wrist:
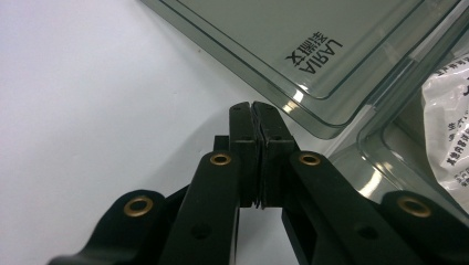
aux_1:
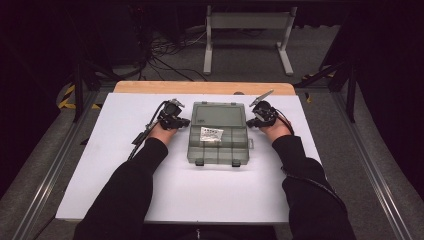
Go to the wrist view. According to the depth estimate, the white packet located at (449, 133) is 99mm from the camera.
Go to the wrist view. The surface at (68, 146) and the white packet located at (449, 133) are 161mm apart.
